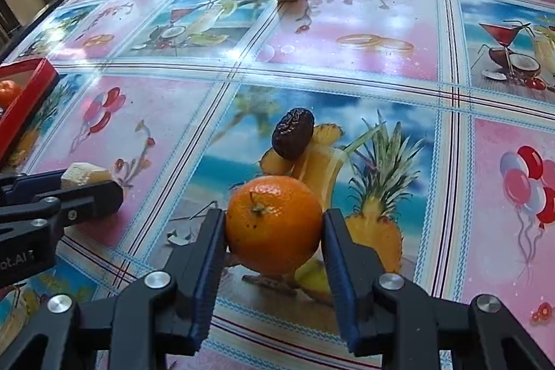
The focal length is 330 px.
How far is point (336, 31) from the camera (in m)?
0.230
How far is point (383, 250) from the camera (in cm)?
13.0
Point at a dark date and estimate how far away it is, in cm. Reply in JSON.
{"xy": [293, 131], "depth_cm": 16.0}
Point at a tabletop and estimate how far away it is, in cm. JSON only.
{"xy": [545, 239], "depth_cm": 10.8}
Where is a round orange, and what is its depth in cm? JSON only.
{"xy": [274, 222], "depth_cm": 10.3}
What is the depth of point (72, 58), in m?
0.314
